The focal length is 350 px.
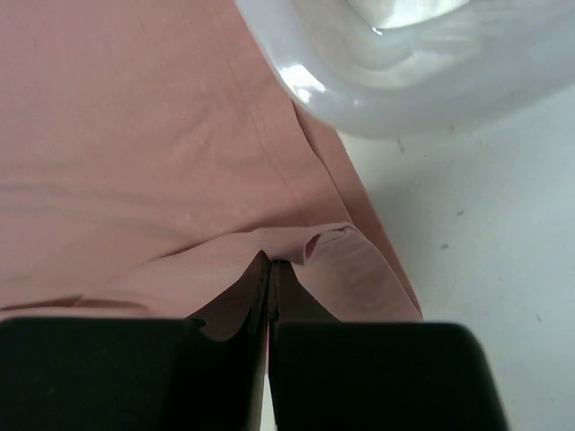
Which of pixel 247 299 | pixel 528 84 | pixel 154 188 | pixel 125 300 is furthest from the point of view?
pixel 125 300

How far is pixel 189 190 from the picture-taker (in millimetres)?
226

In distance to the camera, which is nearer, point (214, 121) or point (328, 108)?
point (328, 108)

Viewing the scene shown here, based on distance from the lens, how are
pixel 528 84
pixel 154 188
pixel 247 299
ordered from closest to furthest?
pixel 247 299 < pixel 528 84 < pixel 154 188

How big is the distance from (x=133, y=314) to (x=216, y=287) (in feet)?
0.230

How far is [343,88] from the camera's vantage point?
0.335ft

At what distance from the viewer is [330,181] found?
0.692ft

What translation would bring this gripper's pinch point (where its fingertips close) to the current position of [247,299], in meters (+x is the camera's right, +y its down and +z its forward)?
(-0.004, 0.004, -0.057)

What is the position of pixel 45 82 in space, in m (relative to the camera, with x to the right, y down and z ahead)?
(-0.155, -0.089, 0.223)

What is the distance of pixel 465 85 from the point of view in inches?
3.80

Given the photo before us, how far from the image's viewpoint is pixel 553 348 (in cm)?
21.7

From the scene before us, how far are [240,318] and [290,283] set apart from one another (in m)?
0.029

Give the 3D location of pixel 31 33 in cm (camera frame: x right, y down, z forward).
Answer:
(-15.9, -11.6, 21.6)

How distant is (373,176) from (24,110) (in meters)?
0.231

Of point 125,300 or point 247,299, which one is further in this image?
point 125,300

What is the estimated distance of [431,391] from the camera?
3.0 cm

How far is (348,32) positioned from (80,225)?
0.215 m

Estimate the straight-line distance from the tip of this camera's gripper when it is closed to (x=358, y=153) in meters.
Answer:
0.092

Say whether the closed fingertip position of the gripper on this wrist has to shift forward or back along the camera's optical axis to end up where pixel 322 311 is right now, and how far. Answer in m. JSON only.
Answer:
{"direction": "back", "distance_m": 0.064}

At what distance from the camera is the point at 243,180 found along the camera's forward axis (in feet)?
0.719

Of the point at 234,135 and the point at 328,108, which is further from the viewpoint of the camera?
the point at 234,135

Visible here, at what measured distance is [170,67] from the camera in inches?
8.21

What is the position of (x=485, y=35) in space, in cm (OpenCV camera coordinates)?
(10.1, -9.5, 17.8)

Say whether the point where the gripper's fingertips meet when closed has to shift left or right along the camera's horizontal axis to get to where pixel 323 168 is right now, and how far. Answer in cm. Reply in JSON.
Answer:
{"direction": "right", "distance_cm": 2.8}

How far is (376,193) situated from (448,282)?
0.236ft

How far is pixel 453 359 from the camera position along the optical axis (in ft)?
0.104

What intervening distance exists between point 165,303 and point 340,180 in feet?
0.492
